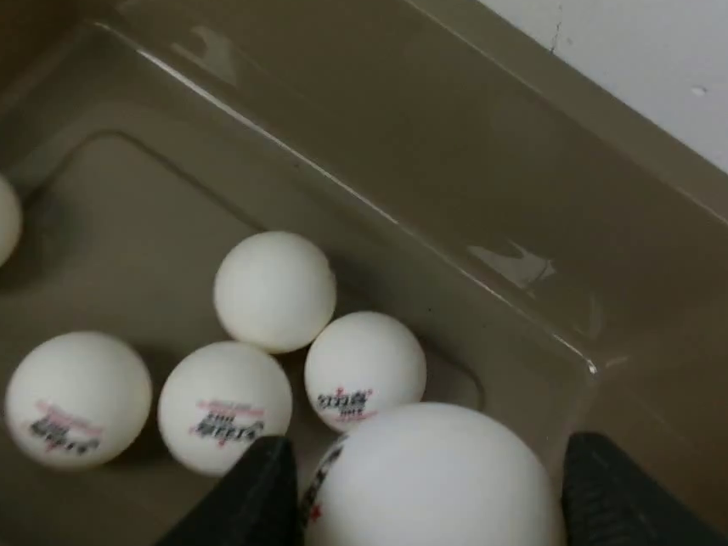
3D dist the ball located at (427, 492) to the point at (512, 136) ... 135 mm.
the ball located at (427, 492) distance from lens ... 97 mm.
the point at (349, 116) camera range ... 246 mm.
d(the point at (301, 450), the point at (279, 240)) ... 72 mm.
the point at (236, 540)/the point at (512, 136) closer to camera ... The point at (236, 540).
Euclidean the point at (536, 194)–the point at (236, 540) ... 163 mm.
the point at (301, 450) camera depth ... 252 mm.
